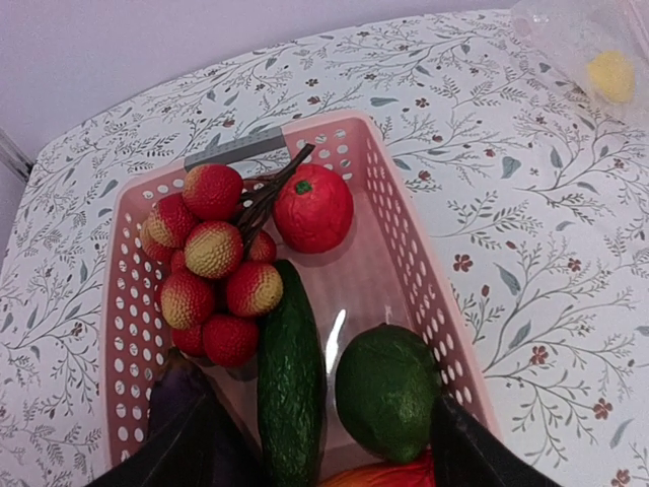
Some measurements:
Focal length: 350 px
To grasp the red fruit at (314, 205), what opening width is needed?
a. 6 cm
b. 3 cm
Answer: a
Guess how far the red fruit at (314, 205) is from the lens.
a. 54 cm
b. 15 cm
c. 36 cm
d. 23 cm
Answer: d
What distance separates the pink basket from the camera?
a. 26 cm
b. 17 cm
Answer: a
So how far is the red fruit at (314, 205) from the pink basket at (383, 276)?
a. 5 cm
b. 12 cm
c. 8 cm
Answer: c
